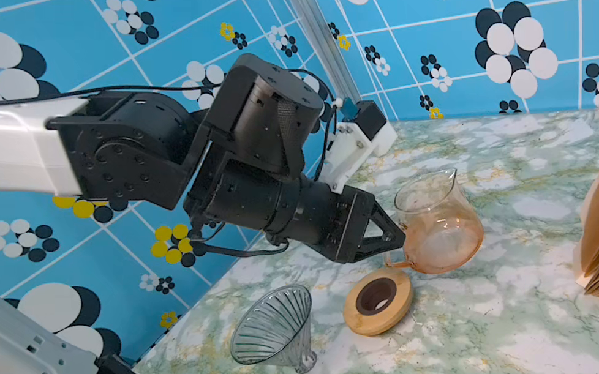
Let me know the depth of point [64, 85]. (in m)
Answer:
0.810 m
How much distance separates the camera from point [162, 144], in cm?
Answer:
33.8 cm
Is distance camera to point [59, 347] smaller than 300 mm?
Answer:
No
